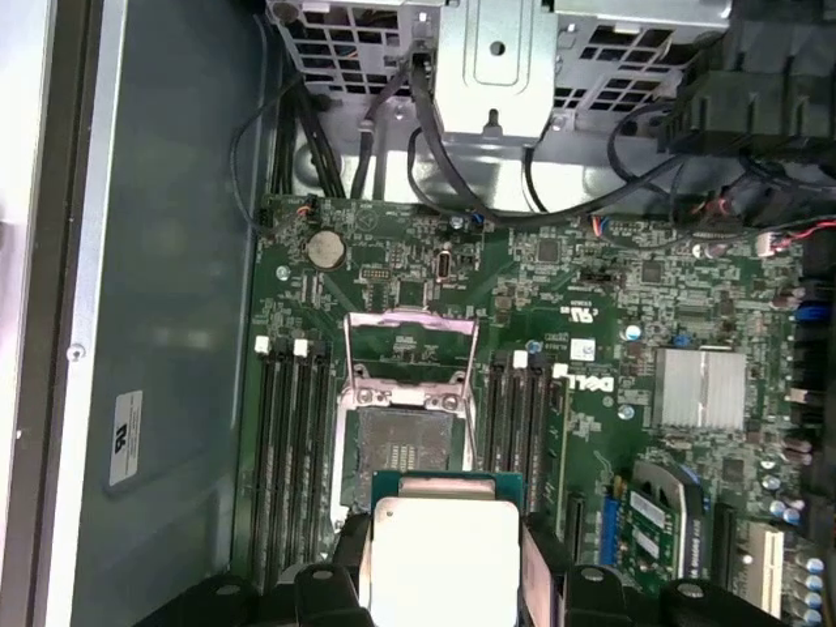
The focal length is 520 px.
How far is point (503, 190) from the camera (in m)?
0.30
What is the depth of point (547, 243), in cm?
28.9
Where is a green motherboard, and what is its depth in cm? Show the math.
Position in the image: (596, 333)
Edges: (243, 390), (787, 420)
Apparent size = sqrt((787 - 243)**2 + (420 - 390)**2) = 545 px
Physical size ~ 30.2 cm
Depth = focal length * physical size / apparent size = 520 * 30.2 / 545 = 28.8 cm
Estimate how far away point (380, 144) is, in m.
0.31
